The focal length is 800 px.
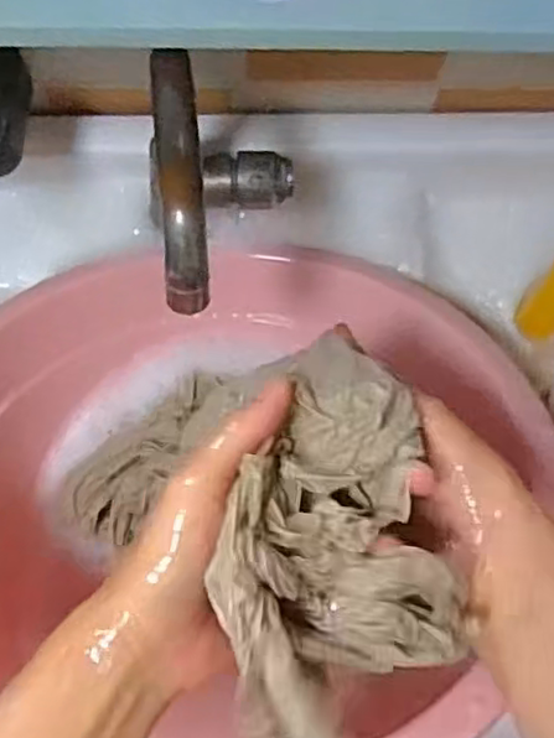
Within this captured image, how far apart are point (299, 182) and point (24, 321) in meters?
0.24

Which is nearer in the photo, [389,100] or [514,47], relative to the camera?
[514,47]

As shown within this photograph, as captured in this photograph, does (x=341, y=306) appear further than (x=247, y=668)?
Yes

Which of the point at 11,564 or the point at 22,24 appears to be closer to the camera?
the point at 22,24

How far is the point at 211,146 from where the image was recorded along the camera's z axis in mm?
607

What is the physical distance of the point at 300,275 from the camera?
0.63 meters

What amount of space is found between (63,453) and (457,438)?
33.3 cm

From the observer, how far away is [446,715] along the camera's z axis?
380mm

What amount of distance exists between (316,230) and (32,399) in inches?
10.19

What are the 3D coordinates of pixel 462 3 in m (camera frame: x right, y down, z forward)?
(0.098, -0.194, 0.431)

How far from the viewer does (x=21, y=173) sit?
2.175 feet

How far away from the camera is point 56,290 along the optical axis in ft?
1.95

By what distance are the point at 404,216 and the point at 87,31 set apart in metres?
0.31

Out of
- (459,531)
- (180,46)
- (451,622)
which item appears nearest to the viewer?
(451,622)

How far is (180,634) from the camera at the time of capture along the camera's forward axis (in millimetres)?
340

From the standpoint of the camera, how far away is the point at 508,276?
0.67 m

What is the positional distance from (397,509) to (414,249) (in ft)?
1.13

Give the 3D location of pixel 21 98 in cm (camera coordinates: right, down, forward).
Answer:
(-17.7, -18.8, 54.2)

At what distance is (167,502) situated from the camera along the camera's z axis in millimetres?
342

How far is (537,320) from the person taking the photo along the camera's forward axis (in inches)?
24.90

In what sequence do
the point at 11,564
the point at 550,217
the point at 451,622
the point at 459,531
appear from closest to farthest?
the point at 451,622 → the point at 459,531 → the point at 11,564 → the point at 550,217

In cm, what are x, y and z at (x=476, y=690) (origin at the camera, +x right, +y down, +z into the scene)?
(9.3, 15.2, 39.1)

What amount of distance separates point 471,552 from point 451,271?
1.097 ft
